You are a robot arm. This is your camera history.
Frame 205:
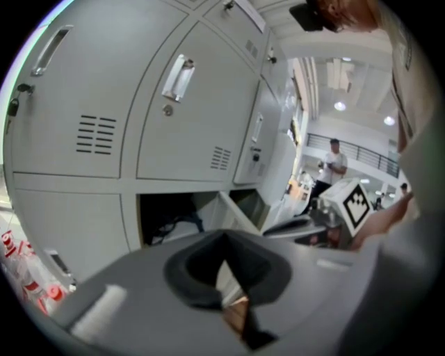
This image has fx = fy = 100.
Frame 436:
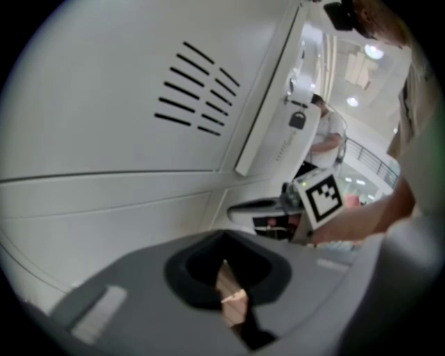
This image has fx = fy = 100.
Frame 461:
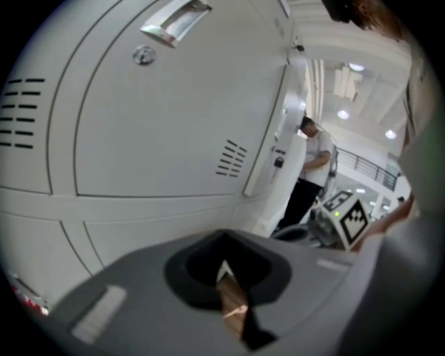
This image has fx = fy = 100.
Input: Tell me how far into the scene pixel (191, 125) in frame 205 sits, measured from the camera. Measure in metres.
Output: 0.21 m.
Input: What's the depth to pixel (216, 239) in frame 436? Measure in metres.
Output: 0.09 m.
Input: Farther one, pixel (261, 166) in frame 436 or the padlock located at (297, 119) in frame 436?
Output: Pixel (261, 166) in frame 436.
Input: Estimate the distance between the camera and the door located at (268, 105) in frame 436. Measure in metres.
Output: 0.12 m.
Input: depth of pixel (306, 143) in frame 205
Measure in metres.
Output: 4.41 m.
